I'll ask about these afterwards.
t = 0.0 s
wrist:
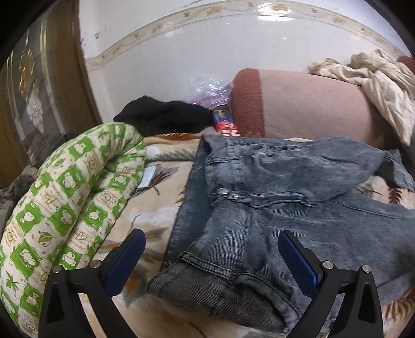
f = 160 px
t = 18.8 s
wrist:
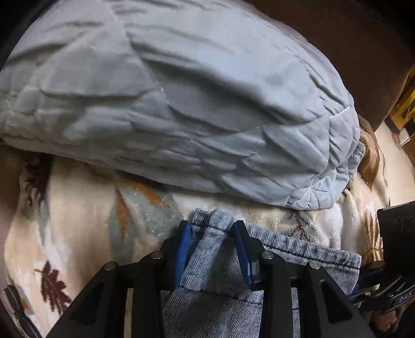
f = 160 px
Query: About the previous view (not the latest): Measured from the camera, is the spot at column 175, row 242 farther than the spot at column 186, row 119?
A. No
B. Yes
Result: A.
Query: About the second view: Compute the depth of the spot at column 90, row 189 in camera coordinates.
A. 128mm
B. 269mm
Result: A.
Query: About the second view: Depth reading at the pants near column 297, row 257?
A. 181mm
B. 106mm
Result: B.
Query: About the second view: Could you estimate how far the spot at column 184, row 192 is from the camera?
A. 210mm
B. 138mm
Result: B.
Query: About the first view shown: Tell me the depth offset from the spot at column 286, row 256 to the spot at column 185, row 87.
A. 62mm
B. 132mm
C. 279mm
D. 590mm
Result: D.
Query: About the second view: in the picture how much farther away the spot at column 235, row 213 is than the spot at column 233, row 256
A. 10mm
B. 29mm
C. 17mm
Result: B.
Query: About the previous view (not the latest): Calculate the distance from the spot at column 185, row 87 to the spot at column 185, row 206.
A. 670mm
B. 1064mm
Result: A.
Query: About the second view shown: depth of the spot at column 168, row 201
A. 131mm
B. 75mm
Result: A.
